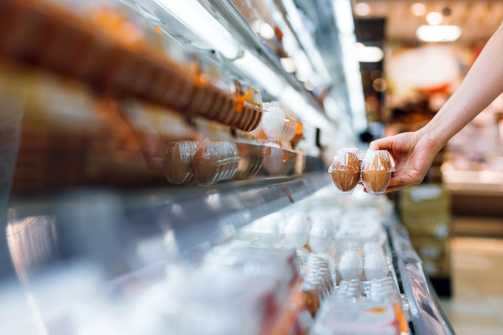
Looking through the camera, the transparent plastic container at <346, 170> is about 83 centimeters away.
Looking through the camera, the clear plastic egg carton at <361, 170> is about 84 centimeters away.
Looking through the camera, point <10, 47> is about 41 centimeters away.
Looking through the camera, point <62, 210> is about 47 centimeters away.
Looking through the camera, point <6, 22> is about 41 centimeters away.
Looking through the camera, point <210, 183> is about 63 centimeters away.
